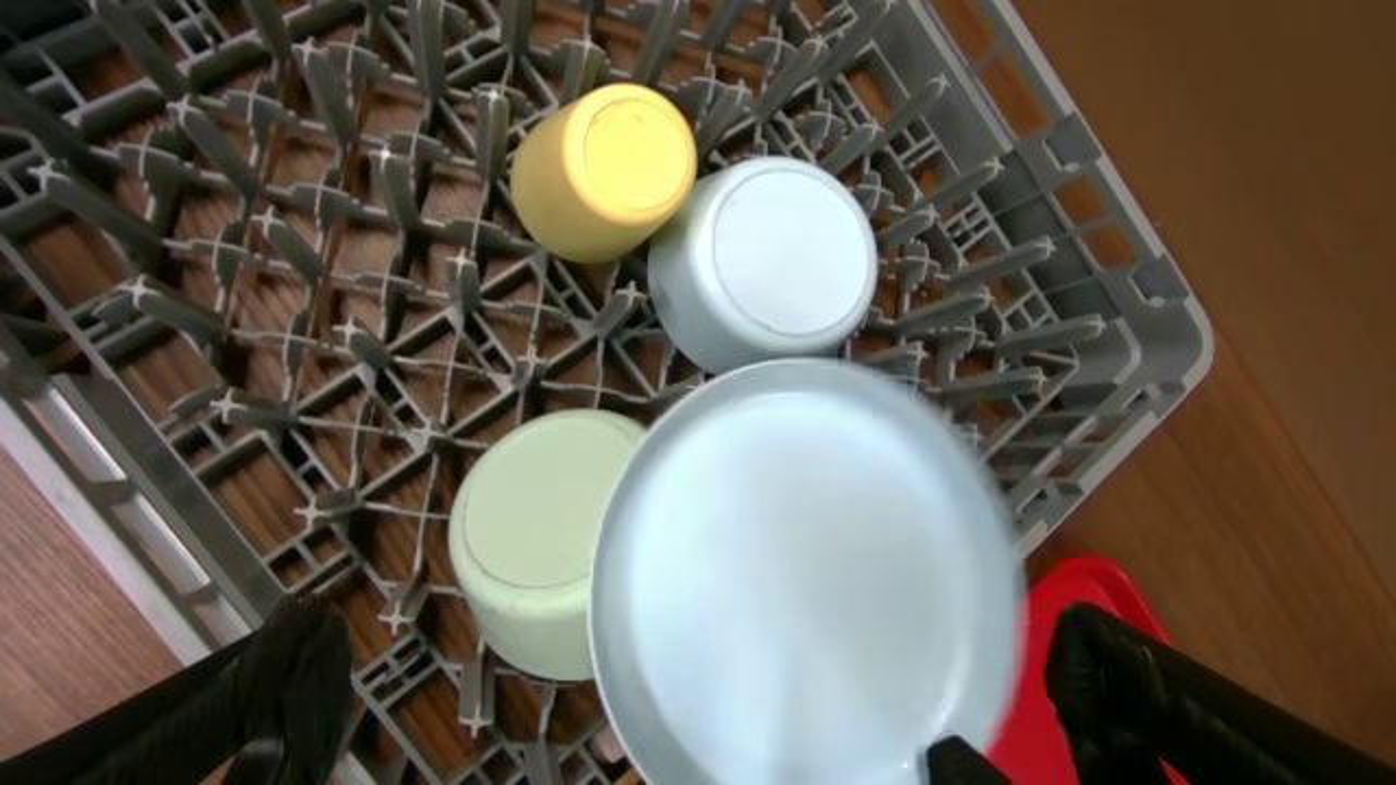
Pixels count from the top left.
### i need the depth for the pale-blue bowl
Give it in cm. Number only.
33.6

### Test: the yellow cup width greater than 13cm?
no

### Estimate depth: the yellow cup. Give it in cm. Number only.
28.6

